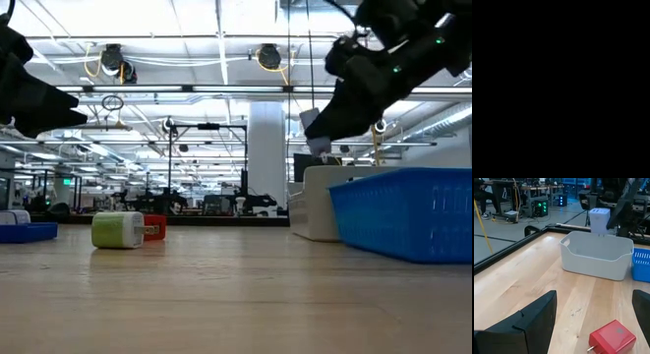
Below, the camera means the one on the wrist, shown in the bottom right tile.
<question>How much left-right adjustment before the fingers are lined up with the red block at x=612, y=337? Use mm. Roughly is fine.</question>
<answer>39mm right, approximately.</answer>
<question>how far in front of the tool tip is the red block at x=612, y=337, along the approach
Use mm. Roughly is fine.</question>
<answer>The red block at x=612, y=337 is 88mm ahead.</answer>
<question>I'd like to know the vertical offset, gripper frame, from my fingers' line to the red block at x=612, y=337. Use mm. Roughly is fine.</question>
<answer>Offset is 121mm down.</answer>
